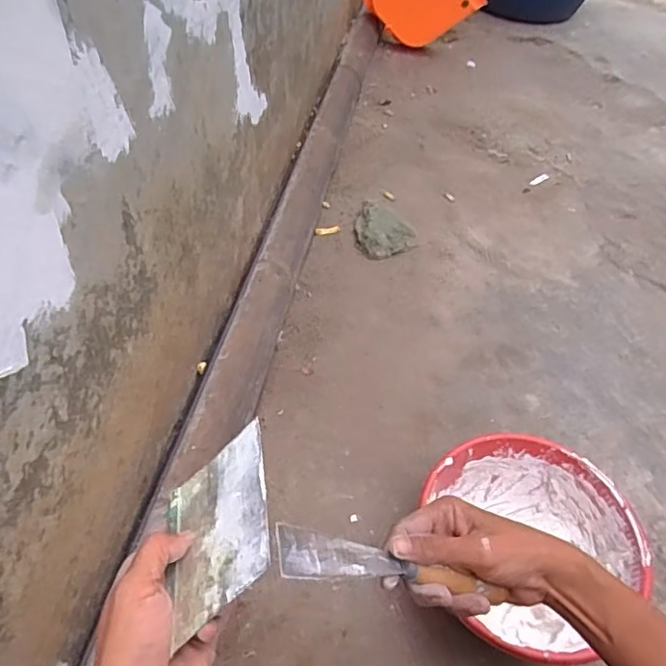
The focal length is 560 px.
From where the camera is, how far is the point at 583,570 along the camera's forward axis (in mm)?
379

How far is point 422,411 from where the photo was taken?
2.791 ft

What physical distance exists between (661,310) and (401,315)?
490mm

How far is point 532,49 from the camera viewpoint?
72.85 inches

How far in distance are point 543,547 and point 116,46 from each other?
479 mm

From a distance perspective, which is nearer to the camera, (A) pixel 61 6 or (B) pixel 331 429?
(A) pixel 61 6

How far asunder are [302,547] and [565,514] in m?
0.52

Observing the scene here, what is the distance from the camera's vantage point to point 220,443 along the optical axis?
72.4cm

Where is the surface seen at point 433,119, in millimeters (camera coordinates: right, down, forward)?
(259, -549, 1446)

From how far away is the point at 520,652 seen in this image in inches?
22.87

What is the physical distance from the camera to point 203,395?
0.77 metres

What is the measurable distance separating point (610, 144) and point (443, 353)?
905 millimetres

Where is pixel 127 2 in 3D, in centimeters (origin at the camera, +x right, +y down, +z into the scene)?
(-15.8, -25.5, 43.3)

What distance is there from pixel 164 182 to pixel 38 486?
304 millimetres

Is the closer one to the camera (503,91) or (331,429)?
(331,429)

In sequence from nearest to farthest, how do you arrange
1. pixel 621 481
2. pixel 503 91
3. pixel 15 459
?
1. pixel 15 459
2. pixel 621 481
3. pixel 503 91

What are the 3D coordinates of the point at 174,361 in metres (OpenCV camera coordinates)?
(-0.196, 0.035, 0.696)

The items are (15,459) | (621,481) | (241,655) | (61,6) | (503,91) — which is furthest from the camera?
(503,91)

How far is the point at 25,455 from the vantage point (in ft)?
1.35

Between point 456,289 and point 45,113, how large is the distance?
2.627ft

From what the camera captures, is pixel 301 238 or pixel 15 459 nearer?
pixel 15 459

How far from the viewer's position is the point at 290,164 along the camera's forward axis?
45.32 inches

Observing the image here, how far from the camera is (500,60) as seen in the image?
177.5cm
